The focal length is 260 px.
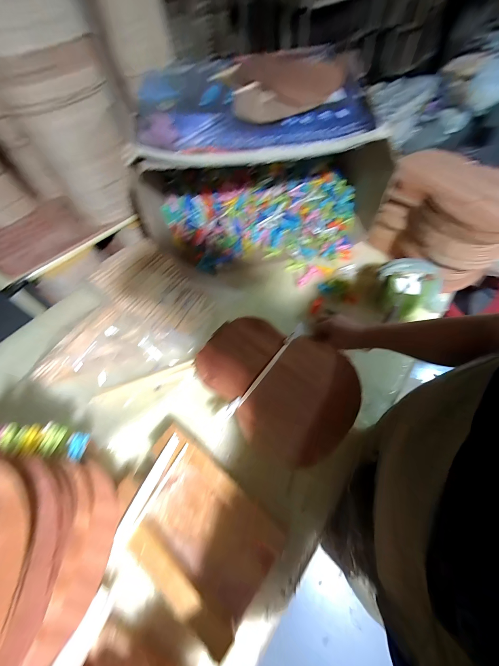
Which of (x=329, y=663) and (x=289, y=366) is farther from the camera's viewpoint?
(x=329, y=663)

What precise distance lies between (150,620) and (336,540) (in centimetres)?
32.1

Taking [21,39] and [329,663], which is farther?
[329,663]

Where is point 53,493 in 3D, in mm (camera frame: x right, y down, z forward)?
(-262, 214, 342)

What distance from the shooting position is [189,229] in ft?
2.673

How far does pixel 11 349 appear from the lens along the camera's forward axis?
674 mm

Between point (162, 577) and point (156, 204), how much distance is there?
88.3 centimetres

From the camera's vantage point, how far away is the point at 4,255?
2.674 ft

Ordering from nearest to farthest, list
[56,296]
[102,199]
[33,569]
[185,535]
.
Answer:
1. [33,569]
2. [185,535]
3. [102,199]
4. [56,296]

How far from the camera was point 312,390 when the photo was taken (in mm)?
488

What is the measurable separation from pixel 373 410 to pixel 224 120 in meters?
0.720

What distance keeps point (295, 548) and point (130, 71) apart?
3.994 feet

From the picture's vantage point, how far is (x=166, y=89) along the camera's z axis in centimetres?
63.6

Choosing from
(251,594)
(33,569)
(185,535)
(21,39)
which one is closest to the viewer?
(33,569)

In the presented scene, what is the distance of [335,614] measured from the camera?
936mm

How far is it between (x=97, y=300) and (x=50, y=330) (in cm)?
14.4

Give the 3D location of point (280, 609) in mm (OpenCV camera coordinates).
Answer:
(47, 418, 387)

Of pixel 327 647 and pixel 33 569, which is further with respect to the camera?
pixel 327 647

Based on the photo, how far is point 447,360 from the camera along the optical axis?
42.9cm

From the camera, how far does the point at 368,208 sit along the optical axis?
0.861 m

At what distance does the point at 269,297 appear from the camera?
69.8 centimetres

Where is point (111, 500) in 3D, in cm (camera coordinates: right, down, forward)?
(-22.0, 26.6, 40.6)

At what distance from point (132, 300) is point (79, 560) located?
48.1 centimetres
